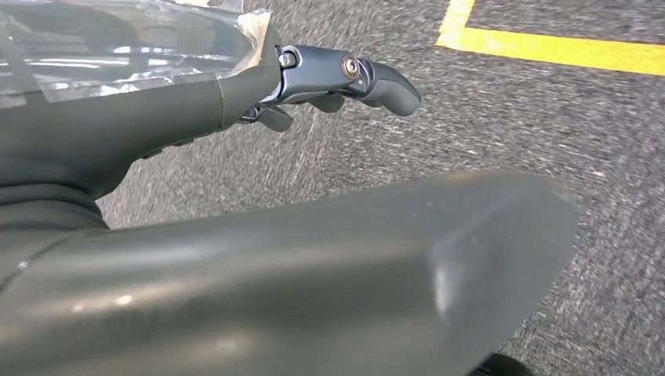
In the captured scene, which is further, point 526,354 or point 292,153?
point 292,153

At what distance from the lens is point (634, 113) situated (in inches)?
16.24

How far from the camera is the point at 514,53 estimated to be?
0.48 meters

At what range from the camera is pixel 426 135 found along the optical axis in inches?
21.09

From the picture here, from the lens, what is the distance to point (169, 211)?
82.6cm

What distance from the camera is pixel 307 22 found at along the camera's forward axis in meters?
0.67

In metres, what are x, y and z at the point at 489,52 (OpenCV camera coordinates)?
(0.232, -0.207, 0.501)

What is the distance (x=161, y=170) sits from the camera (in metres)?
0.85

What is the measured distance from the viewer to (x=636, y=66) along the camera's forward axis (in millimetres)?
415

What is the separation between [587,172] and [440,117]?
0.21 metres

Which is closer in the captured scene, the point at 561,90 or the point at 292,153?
the point at 561,90

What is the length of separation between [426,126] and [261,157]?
339 mm

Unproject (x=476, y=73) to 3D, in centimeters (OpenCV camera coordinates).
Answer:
(21.4, -17.8, 50.7)

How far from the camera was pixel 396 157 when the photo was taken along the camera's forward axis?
55.7cm

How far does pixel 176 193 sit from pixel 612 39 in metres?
0.86

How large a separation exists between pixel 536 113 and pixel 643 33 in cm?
14.4

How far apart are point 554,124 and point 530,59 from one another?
10.0cm

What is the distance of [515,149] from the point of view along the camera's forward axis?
1.550 ft

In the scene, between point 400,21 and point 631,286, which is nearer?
point 631,286

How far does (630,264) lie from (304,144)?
0.51 metres

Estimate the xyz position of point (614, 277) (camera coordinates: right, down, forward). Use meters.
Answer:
(0.342, 0.106, 0.408)
